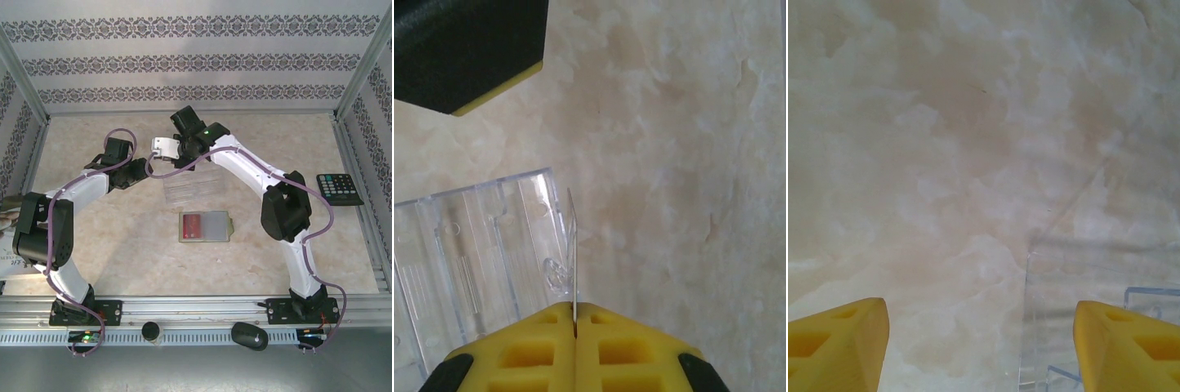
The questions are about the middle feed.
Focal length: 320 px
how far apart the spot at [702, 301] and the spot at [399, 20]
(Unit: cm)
approximately 30.4 centimeters

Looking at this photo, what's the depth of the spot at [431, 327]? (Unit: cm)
approximately 19.7 centimeters

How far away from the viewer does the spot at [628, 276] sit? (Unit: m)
approximately 0.264 meters

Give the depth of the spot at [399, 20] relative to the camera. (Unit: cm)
approximately 7.0 centimeters

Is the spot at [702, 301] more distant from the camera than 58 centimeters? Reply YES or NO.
NO

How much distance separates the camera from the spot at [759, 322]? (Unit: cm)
approximately 33.3 centimeters

